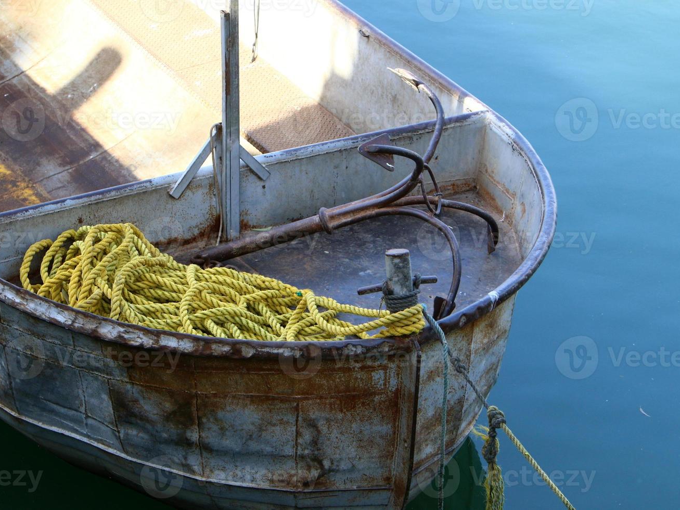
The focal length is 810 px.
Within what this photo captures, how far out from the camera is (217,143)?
11.7 ft

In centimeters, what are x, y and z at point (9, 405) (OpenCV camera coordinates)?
(-138, 63, 335)

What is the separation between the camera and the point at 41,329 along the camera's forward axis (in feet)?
9.66

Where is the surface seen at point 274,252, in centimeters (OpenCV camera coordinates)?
(-30, -1, 374)

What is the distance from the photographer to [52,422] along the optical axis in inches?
128

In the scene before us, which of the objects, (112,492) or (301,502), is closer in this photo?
(301,502)

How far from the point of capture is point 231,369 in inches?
108

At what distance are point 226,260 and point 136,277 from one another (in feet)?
1.79

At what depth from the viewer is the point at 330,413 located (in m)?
2.85

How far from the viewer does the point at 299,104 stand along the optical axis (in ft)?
16.9

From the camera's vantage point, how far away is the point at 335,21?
4832 mm

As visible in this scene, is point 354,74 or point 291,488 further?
point 354,74

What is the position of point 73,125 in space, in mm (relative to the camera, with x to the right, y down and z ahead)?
(-1833, -891, 5526)

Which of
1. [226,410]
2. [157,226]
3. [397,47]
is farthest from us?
[397,47]

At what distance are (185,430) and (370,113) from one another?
8.32 ft

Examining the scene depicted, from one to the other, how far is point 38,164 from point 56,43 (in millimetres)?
1374

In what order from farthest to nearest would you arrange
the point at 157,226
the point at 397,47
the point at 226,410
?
the point at 397,47, the point at 157,226, the point at 226,410

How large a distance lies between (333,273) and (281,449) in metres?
0.95

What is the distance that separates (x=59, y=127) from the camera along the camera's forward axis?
5.52 m

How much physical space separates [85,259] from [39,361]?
432mm

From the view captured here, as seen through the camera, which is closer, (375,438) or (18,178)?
(375,438)

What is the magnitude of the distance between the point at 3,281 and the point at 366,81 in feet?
8.49

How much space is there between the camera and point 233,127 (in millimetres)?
3586
